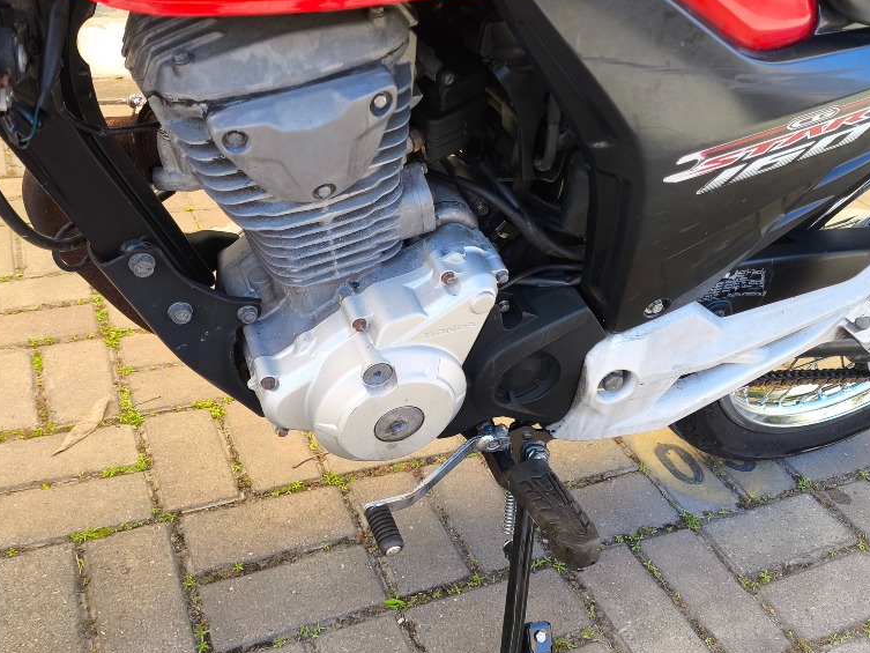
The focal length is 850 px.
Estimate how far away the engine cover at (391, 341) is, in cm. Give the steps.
Endpoints: (254, 392), (506, 268)
Real size ~ 23.9 cm
Size in pixels = sqrt((506 - 254)**2 + (392 - 268)**2) = 281 px
Distance from the camera = focal length * real size / size in pixels = 850 * 23.9 / 281 = 72.3 cm
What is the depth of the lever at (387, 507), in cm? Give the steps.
Endpoints: (371, 533), (508, 441)
Real size ~ 15.2 cm
Size in pixels = sqrt((508 - 371)**2 + (533 - 441)**2) = 165 px
Distance from the camera = focal length * real size / size in pixels = 850 * 15.2 / 165 = 78.3 cm
